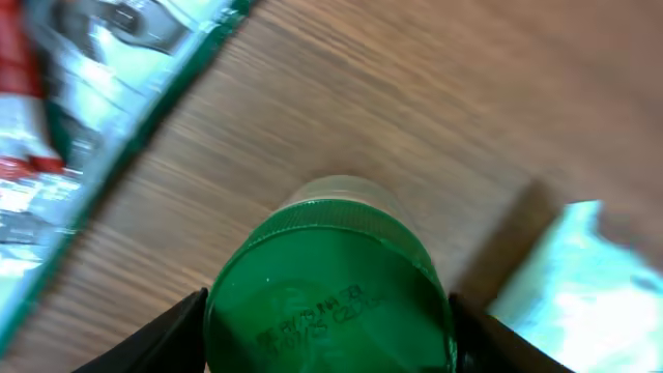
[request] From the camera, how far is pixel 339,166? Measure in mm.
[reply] 164 mm
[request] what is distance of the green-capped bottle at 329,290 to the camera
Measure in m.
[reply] 0.080 m
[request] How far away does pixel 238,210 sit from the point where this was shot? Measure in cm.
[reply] 16.5 cm
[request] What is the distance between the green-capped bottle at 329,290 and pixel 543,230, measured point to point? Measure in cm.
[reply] 15.0 cm
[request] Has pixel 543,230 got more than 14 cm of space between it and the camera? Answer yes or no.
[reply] Yes
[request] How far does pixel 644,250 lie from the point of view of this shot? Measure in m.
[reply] 0.183 m
